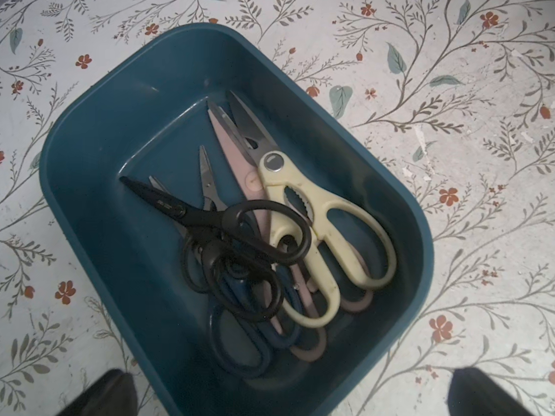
Q1. How far forward, along the gripper's axis, is the cream-handled scissors at pixel 280,176 from the tips of the jaws?
A1. 16.4 centimetres

Q2. how much to nudge the hand left or right for the cream-handled scissors at pixel 280,176
A2. left 0.6 centimetres

